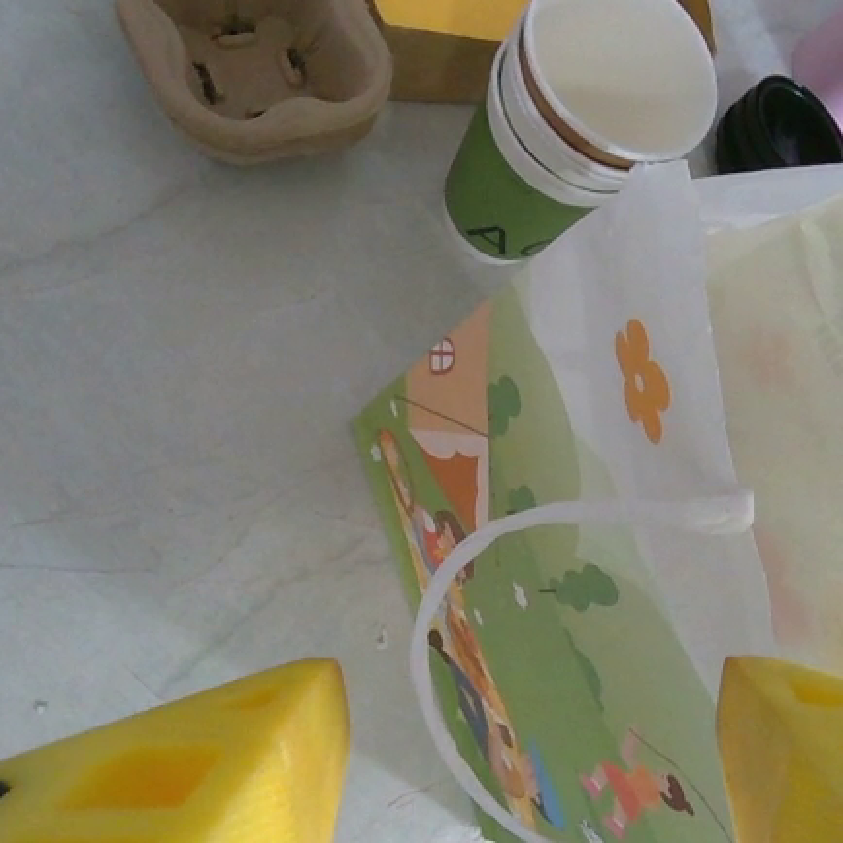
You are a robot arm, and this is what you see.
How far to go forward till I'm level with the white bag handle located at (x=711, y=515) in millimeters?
about 42 mm
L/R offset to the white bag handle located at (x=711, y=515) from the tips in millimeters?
right 31 mm
